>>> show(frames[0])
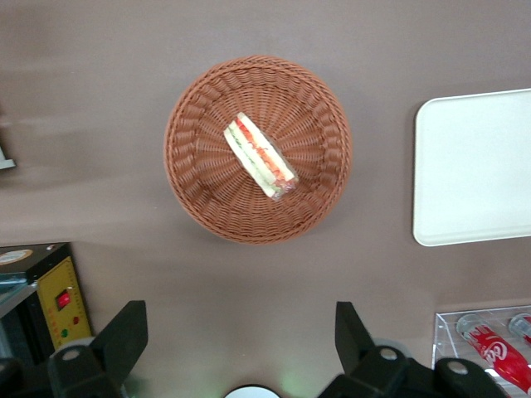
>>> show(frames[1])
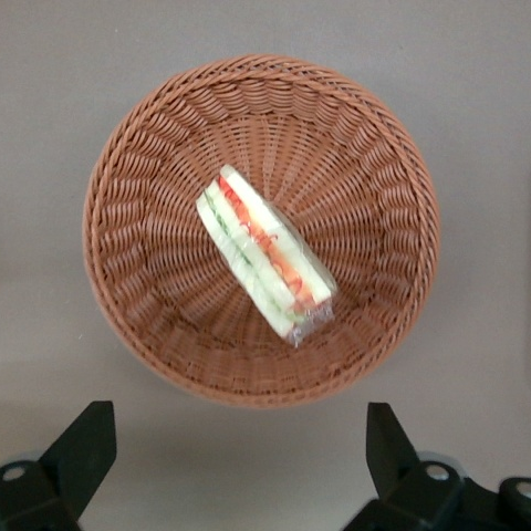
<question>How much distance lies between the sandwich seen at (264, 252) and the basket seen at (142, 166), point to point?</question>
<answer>0.14 m.</answer>
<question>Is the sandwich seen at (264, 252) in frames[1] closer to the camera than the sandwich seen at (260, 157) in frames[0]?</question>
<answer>Yep.</answer>
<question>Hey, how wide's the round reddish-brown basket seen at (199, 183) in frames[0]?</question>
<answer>0.29 m.</answer>
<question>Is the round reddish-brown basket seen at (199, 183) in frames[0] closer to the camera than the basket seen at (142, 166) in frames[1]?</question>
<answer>Nope.</answer>
